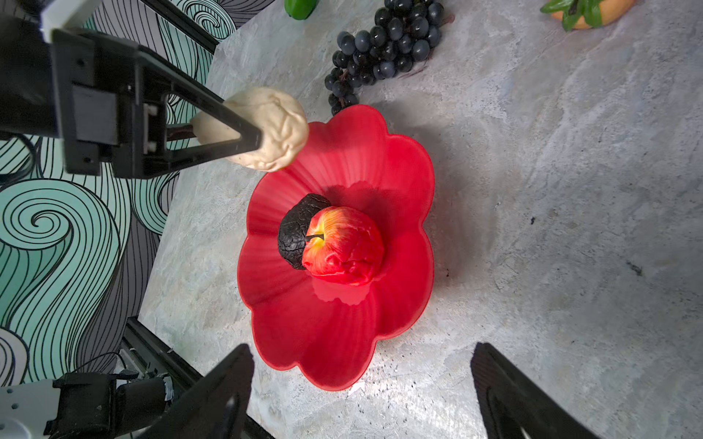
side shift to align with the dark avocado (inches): 3 left
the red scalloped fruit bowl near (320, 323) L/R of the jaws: left
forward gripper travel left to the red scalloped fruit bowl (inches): 5
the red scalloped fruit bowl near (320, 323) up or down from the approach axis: down
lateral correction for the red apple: left
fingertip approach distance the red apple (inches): 4
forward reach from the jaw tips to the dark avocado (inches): 7
